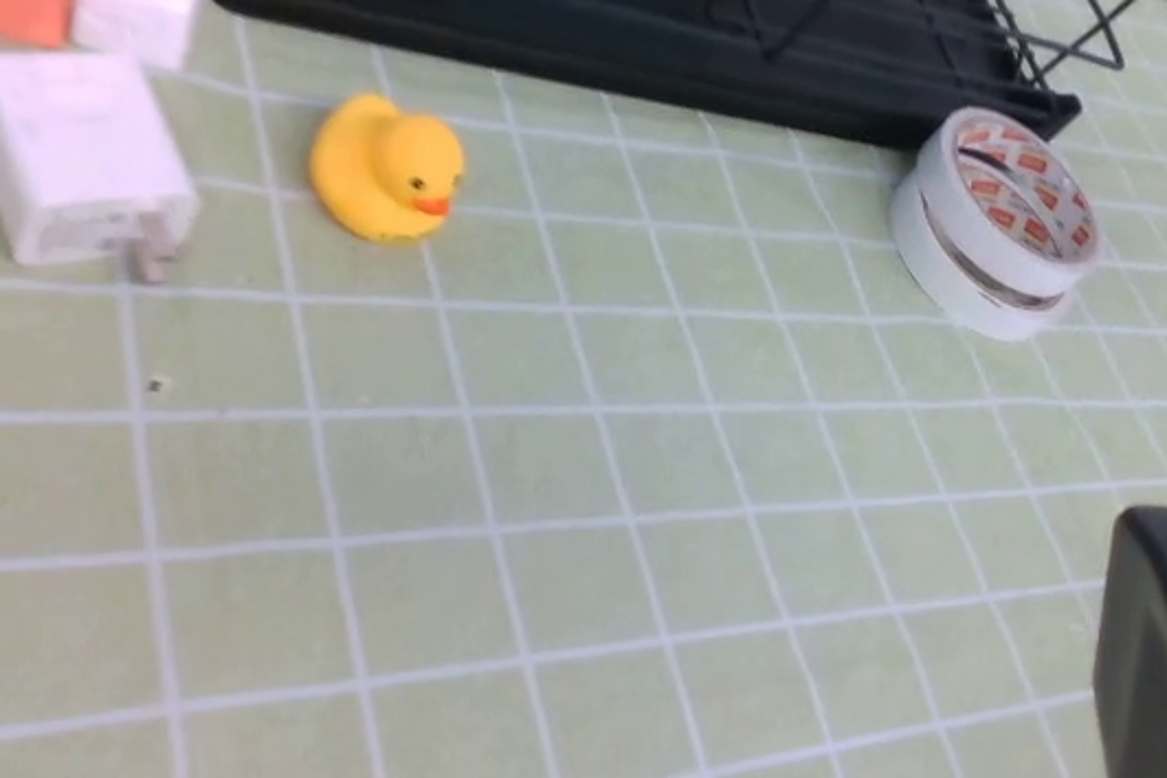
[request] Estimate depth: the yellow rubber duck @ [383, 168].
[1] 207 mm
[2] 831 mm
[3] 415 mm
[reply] 3
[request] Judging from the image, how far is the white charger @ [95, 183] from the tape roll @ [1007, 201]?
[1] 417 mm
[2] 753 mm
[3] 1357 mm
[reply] 1
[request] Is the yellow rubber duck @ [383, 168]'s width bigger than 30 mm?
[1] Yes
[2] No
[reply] 1
